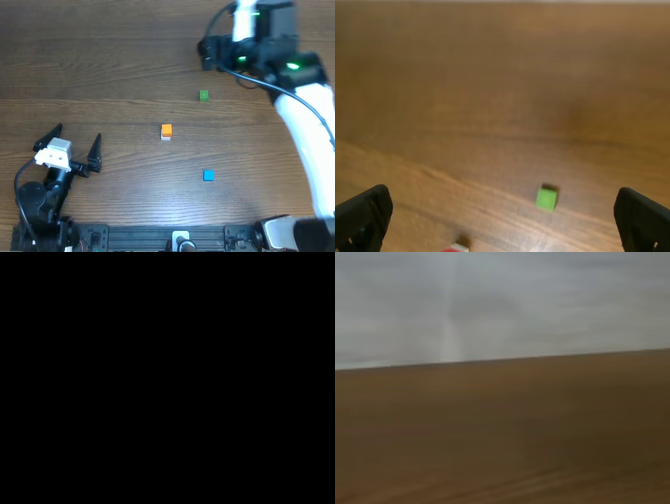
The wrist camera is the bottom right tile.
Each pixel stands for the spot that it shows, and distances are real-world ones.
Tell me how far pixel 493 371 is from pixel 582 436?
180 mm

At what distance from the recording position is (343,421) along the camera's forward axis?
1.663 feet

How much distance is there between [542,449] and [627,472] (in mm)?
79

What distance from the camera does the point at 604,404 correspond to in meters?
0.64

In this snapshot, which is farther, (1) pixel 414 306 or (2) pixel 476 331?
(2) pixel 476 331

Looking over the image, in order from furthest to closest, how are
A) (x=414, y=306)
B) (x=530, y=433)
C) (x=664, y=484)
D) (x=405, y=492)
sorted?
(x=414, y=306)
(x=530, y=433)
(x=664, y=484)
(x=405, y=492)

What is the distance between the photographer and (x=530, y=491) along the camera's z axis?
446mm

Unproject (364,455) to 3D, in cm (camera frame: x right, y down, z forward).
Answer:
(-12.8, 7.2, 45.6)

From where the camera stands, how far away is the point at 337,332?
61.1 cm

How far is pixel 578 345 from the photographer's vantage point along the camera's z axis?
78.8cm

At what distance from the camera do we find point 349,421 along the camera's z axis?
509 mm

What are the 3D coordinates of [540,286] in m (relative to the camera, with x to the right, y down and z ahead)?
(0.046, -0.119, 0.716)

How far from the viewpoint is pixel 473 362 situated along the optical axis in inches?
28.05

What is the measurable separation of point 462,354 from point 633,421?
0.24m

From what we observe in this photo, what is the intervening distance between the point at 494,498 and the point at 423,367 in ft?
0.95

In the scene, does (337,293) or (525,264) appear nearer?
(337,293)

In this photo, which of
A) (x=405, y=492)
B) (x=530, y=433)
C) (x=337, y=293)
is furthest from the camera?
(x=337, y=293)

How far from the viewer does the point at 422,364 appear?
2.244 feet

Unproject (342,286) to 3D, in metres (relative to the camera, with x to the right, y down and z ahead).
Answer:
(-0.191, -0.111, 0.592)

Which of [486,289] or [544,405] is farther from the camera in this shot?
[486,289]

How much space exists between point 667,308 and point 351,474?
577 millimetres

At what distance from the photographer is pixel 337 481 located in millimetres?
409

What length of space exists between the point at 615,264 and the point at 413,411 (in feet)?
1.21
